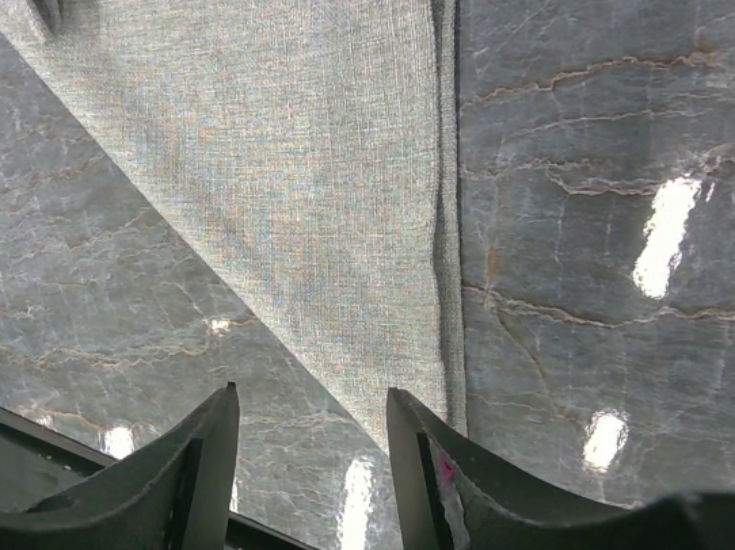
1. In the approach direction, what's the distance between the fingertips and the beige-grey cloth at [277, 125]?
9.7 centimeters
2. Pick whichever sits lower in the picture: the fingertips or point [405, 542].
point [405, 542]
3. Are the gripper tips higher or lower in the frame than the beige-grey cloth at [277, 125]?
lower
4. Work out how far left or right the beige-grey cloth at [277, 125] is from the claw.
left 1.2 centimeters
